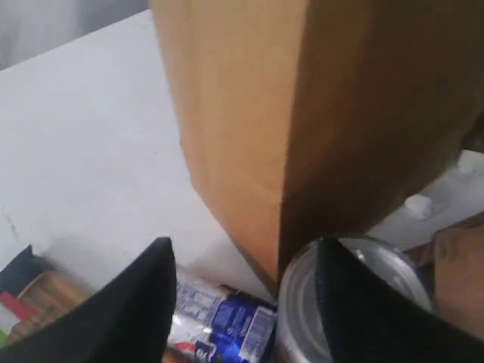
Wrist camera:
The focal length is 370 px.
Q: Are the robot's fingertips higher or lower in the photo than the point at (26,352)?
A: In the photo, the robot's fingertips appear higher than the point at (26,352).
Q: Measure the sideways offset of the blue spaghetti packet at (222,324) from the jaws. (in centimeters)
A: Best guess: 1.3 centimeters left.
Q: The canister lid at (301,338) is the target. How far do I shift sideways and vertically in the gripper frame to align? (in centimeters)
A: It's 2.6 centimeters right and 6.2 centimeters down.
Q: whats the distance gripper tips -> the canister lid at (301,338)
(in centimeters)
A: I estimate 7.4 centimeters.
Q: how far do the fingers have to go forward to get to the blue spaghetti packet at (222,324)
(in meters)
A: Estimated 0.092 meters.
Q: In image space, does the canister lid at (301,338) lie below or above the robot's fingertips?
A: The canister lid at (301,338) appears below the robot's fingertips in the picture.
